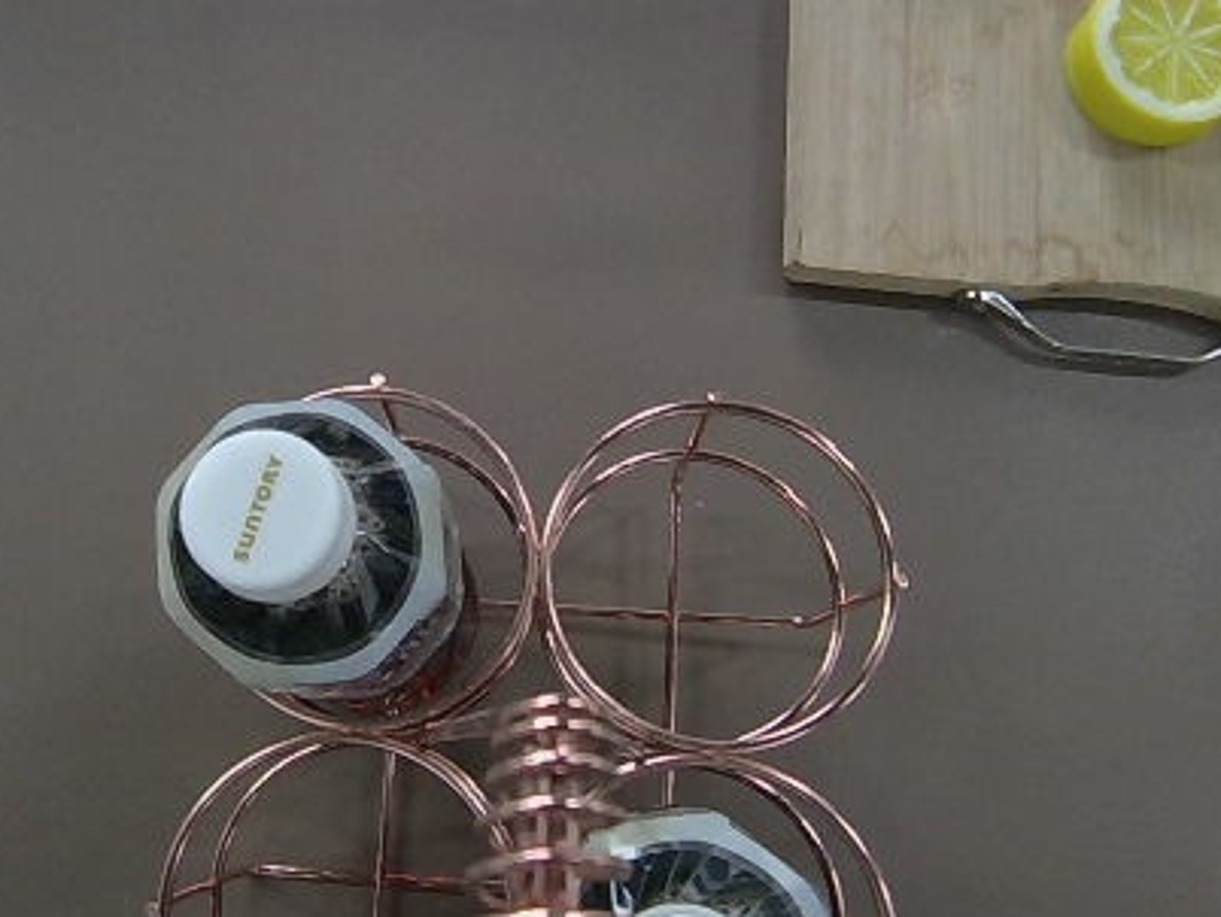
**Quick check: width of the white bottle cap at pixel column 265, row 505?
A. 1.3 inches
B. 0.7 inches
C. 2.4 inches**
A

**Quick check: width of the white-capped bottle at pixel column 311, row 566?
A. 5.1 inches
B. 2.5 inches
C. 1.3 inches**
B

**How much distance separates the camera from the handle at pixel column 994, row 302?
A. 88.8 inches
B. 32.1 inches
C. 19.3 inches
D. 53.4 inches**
C

